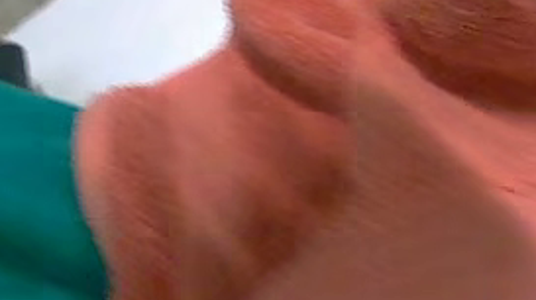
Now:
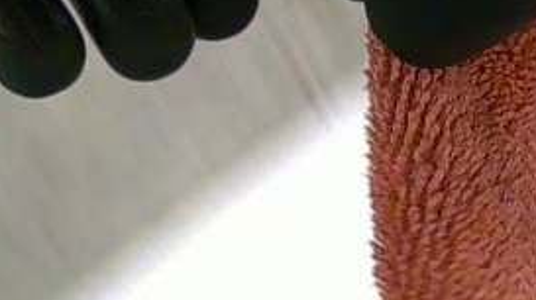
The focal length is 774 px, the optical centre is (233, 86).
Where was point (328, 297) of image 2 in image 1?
out of view
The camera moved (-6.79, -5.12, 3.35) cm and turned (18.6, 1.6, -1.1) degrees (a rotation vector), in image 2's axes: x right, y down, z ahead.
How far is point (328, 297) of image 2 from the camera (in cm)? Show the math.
Match in image 1: out of view, so can't triangulate
Depth: about 45.1 cm
